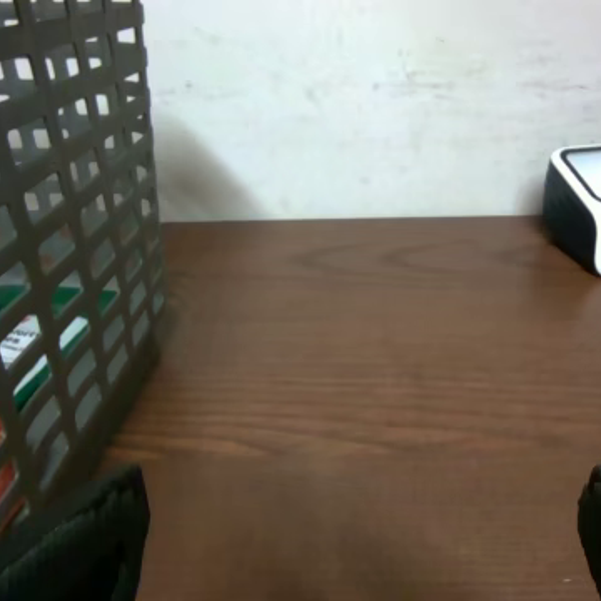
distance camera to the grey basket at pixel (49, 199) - 0.230 metres
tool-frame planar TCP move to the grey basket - 0.132 metres left; 0.010 metres up
